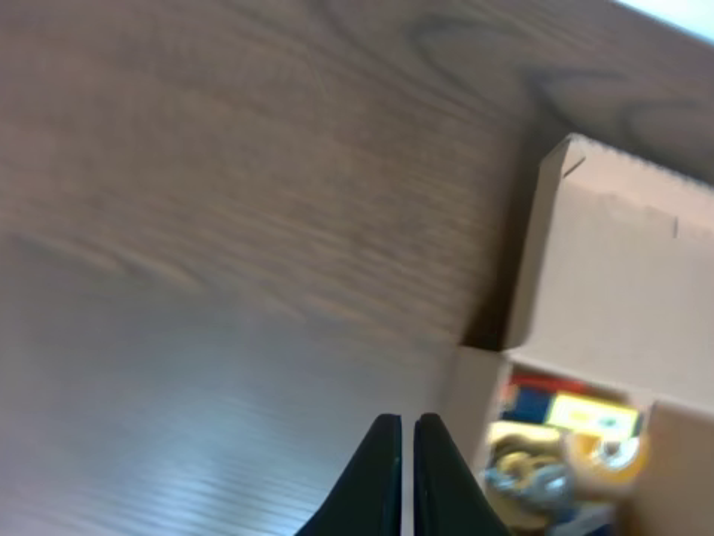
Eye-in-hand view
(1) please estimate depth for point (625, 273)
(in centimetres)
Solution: 31.0 centimetres
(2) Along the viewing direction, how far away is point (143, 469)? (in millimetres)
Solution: 358 millimetres
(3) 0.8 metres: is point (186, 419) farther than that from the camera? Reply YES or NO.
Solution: NO
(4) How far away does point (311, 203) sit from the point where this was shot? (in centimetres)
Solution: 38.1 centimetres
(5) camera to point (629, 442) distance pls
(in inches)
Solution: 14.9 inches
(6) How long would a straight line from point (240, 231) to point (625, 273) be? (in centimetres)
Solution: 27.8 centimetres
